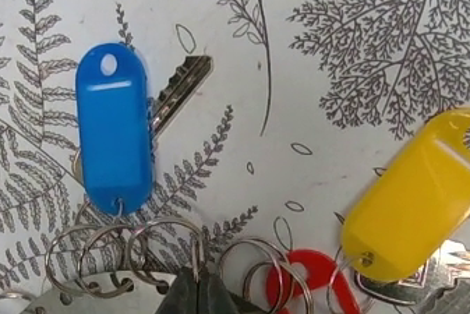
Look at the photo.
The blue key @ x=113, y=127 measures 2 centimetres across.
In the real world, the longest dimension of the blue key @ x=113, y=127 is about 5 centimetres.
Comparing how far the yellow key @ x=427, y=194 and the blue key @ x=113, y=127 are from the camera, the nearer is the yellow key.
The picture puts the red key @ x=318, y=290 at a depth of 15 centimetres.
